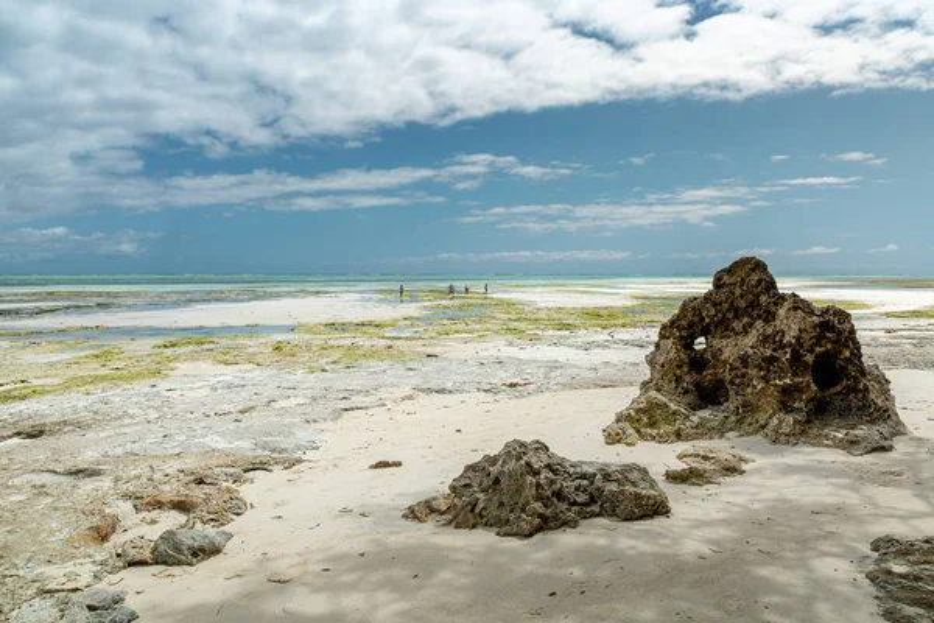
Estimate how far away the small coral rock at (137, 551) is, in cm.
544.3
